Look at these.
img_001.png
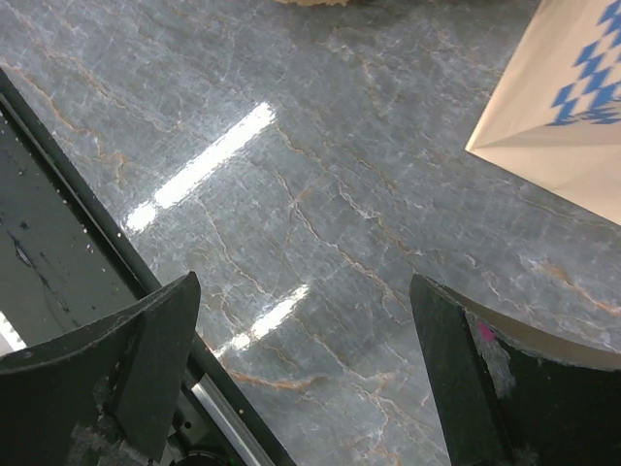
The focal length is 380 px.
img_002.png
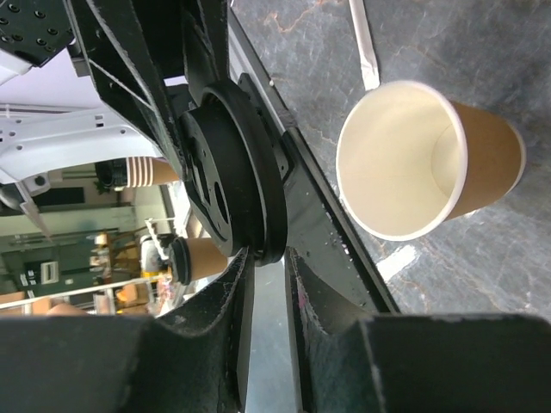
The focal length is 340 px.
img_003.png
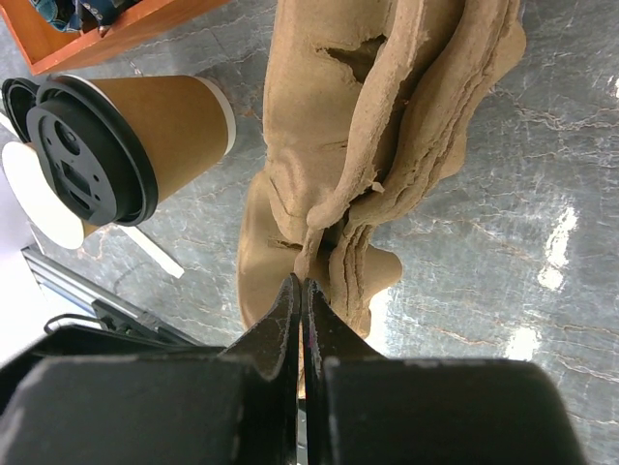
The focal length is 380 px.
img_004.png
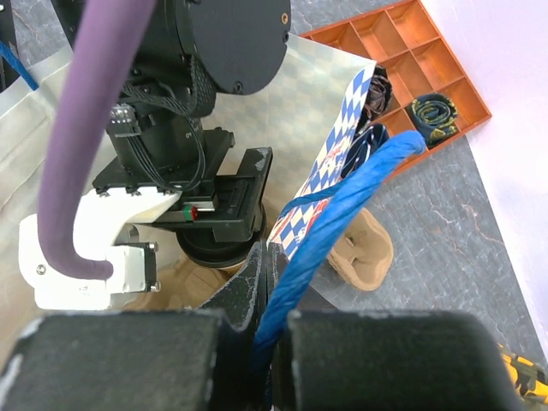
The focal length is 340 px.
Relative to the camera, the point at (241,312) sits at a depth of 77 millimetres.
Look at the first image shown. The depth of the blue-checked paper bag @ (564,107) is 190 millimetres.
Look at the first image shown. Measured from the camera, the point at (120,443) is 88 millimetres away.
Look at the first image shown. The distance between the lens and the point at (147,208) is 335 millimetres.
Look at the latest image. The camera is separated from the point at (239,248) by 299 millimetres.
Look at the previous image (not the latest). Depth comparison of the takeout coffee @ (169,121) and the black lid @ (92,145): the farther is the takeout coffee.
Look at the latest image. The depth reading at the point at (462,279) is 554 millimetres.
